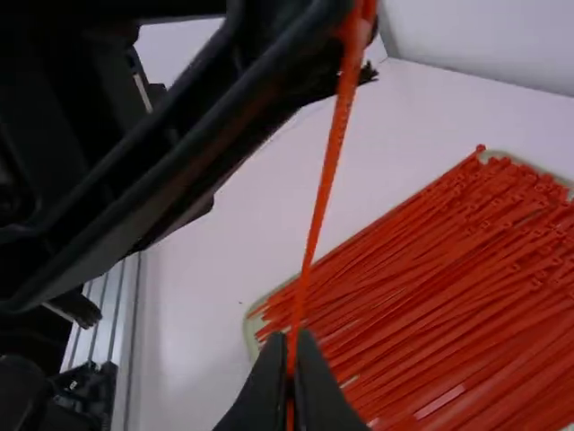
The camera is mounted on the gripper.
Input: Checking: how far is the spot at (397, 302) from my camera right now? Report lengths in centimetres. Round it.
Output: Approximately 35 centimetres.
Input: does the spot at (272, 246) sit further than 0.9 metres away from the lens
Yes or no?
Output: No.
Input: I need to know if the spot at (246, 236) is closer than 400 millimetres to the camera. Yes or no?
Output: No.
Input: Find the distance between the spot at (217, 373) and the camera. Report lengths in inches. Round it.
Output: Approximately 16 inches.
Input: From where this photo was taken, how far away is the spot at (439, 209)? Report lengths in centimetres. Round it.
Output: Approximately 39 centimetres.
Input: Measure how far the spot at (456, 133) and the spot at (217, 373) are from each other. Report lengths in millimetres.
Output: Approximately 442 millimetres.
